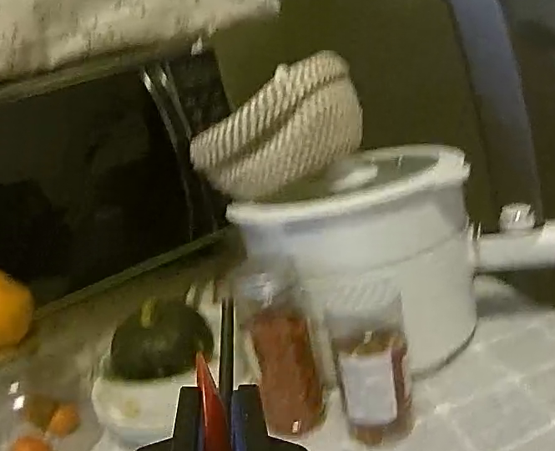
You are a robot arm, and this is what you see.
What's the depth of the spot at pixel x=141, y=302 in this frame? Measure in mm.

600 millimeters

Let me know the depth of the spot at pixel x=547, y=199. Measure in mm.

574 millimeters

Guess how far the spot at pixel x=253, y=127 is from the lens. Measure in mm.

429 millimeters

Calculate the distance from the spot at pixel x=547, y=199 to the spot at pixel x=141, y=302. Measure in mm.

515 millimeters

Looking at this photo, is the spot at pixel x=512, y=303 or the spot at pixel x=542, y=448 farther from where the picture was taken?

The spot at pixel x=512, y=303

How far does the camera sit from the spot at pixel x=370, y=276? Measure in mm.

402 millimeters

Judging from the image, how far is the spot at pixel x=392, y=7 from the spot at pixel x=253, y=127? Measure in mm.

336 millimeters

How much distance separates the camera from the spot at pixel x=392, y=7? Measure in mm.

628 millimeters

